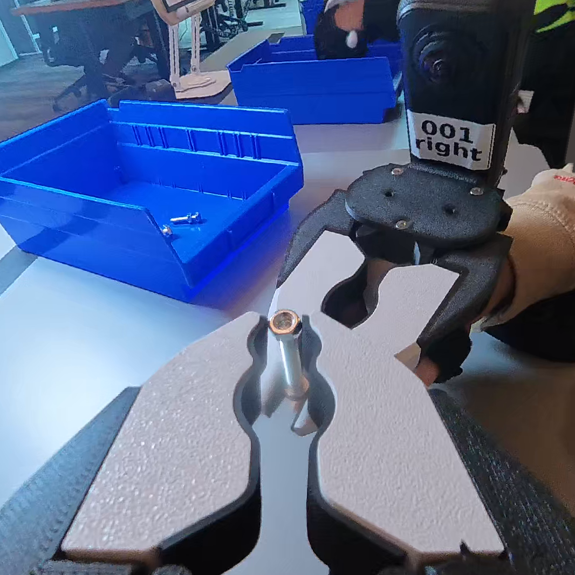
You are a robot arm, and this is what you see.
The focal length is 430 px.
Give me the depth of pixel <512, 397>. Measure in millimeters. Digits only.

279

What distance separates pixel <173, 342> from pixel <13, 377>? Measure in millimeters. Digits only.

133

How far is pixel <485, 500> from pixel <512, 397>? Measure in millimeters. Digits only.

246

